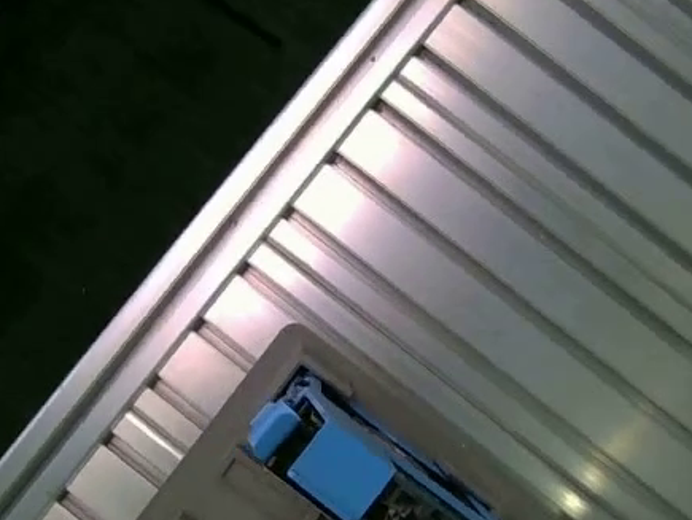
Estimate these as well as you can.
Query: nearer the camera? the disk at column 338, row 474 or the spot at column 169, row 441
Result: disk at column 338, row 474
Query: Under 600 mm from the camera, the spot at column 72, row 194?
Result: No.
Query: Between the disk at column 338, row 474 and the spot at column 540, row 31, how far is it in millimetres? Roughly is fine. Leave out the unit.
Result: 285
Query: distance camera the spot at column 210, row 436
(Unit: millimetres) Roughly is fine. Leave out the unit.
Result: 330
